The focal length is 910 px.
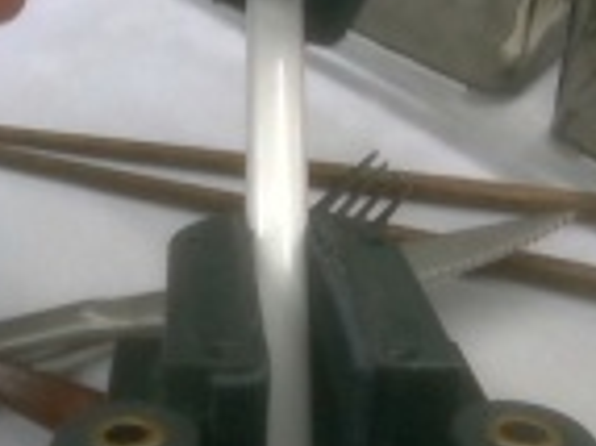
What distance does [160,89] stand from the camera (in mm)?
313

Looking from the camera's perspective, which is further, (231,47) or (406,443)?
(231,47)

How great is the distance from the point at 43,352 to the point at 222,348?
0.551 feet

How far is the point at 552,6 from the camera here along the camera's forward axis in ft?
0.919

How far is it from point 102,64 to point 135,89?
2.1 cm

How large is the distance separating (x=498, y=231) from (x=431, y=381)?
0.172 m

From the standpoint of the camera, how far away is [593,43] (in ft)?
0.825

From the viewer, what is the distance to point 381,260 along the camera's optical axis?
87mm

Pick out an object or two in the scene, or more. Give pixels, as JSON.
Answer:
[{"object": "fork", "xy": [356, 202]}]

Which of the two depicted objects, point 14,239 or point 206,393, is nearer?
point 206,393

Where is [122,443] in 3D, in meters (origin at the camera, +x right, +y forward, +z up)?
(-0.013, 0.064, -0.016)

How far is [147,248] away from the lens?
262mm

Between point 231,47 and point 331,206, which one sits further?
point 231,47

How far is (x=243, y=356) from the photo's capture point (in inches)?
2.77

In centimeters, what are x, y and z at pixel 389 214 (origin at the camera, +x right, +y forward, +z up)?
(2.5, 26.5, 0.2)

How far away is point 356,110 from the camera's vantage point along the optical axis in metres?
0.301

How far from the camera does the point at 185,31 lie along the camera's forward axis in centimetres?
33.8

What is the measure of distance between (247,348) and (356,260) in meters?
0.018
